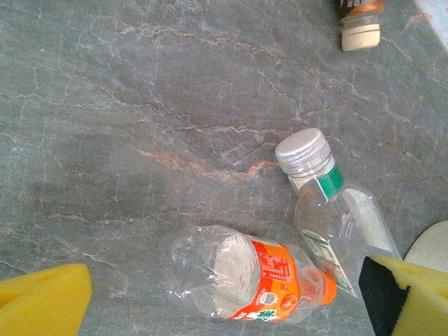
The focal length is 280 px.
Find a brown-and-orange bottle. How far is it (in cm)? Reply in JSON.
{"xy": [360, 14], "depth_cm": 24.4}
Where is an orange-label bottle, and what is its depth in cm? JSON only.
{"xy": [276, 301], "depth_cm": 18.5}
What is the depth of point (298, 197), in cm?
23.7
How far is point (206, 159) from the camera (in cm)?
21.8
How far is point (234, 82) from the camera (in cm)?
22.5
